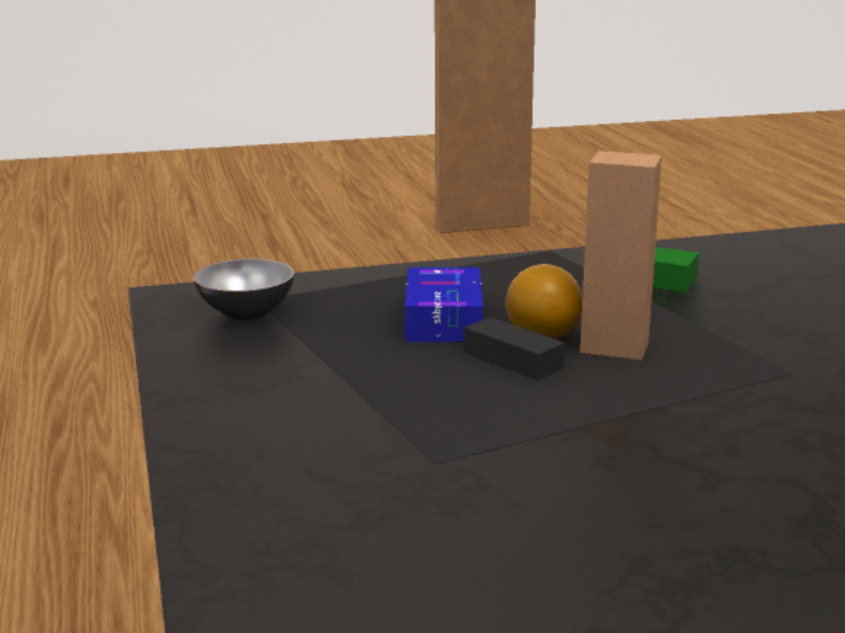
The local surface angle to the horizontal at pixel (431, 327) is 90 deg.
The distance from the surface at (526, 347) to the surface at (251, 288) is 302 millimeters.
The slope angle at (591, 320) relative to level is 90 deg.
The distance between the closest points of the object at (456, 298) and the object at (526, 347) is 5 millimeters.
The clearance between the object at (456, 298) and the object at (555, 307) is 20 millimeters.
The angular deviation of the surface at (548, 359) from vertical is 1 deg.
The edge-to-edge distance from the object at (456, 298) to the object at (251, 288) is 103 millimeters.
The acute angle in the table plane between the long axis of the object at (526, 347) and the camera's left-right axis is 46 deg.
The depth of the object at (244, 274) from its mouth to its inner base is 34 millimeters.
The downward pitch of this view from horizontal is 21 deg.
